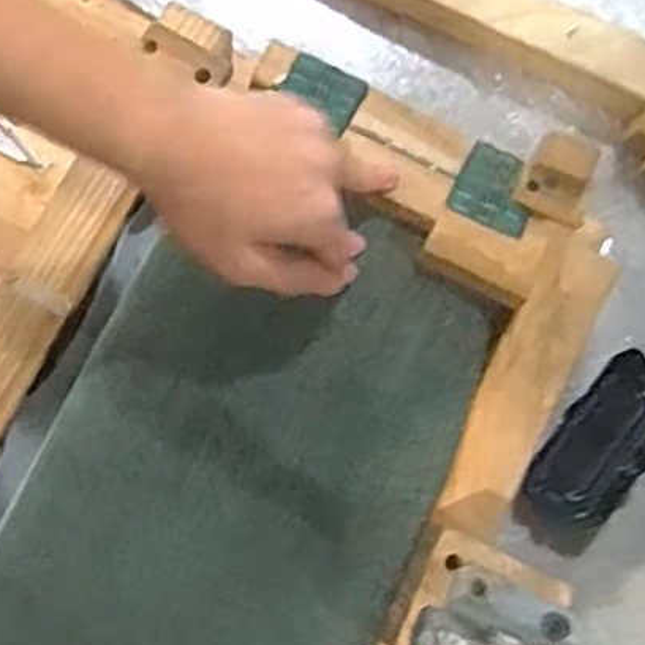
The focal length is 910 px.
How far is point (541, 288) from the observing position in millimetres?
549

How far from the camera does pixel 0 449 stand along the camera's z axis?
1.725 feet

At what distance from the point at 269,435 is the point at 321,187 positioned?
5.98 inches

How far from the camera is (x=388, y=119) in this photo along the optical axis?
562mm

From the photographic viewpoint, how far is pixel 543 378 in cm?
54.9

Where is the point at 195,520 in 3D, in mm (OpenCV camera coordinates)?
(-71, 109, 510)

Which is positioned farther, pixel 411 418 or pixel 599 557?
pixel 599 557

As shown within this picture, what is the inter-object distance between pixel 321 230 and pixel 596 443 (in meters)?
0.26

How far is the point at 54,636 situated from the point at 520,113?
439 millimetres

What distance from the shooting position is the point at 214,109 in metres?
0.42

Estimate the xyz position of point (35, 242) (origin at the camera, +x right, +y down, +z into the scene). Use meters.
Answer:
(-0.174, -0.048, 0.537)

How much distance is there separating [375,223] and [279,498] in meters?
0.17

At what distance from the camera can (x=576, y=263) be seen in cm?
56.0

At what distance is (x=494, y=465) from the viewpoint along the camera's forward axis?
54.3 cm

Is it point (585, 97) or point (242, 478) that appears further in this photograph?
point (585, 97)

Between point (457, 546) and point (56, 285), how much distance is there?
263 millimetres

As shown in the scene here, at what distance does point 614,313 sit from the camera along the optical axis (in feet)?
2.04

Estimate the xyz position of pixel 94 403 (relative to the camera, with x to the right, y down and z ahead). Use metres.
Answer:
(-0.128, 0.046, 0.505)

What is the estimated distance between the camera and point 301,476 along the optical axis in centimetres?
51.8

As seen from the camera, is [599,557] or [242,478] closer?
[242,478]

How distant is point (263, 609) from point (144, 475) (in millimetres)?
96
